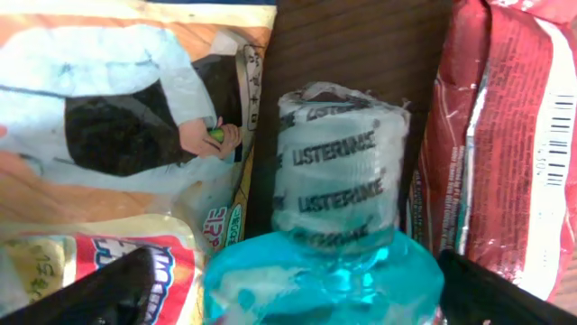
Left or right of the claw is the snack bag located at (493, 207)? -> Right, no doubt.
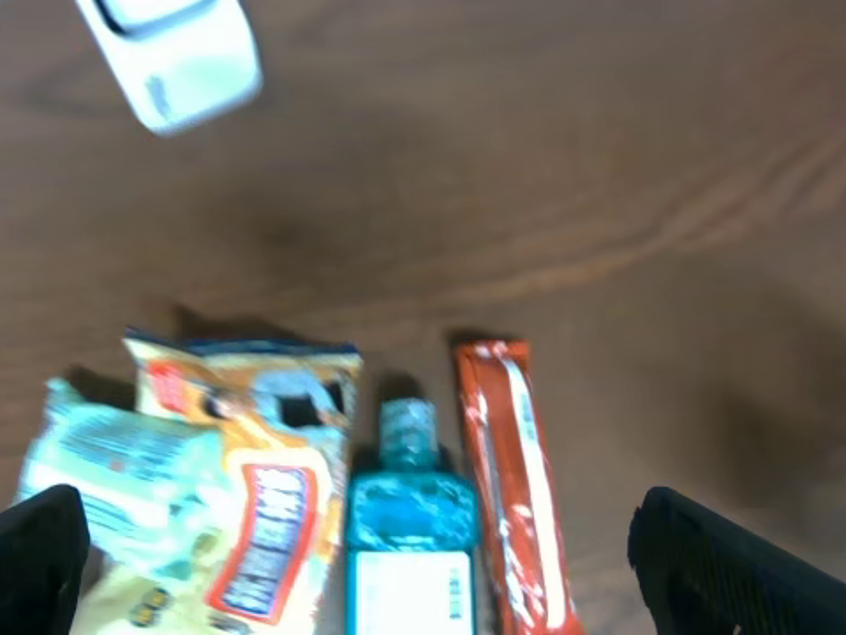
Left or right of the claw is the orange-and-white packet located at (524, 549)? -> Right, no doubt.
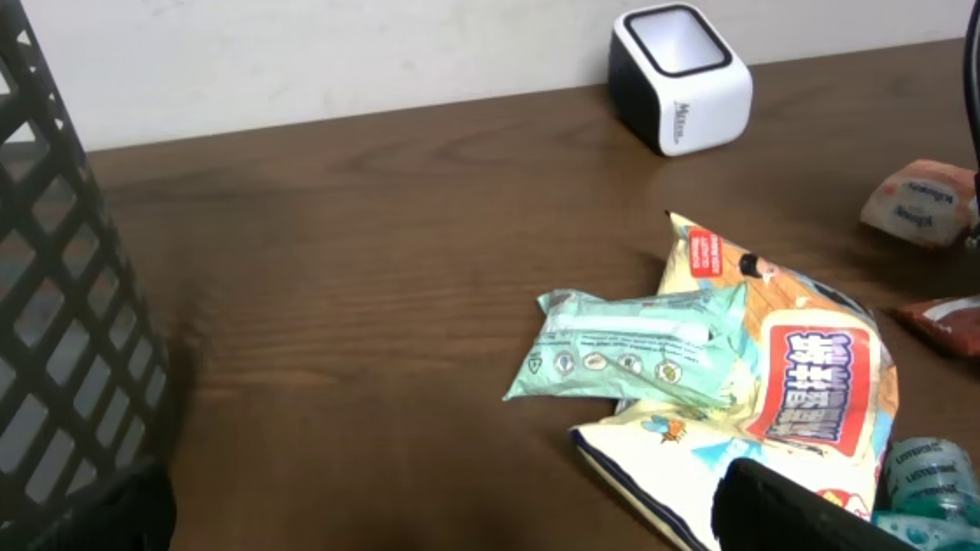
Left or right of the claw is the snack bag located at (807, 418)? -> Right, no doubt.
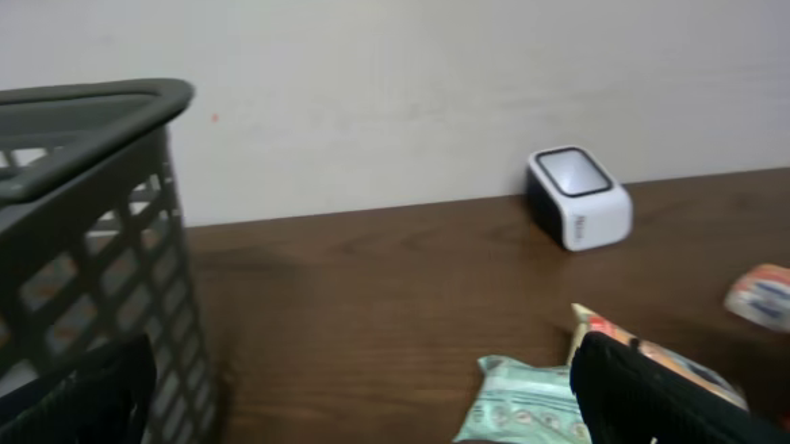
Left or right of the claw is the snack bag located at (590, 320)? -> Right, no doubt.
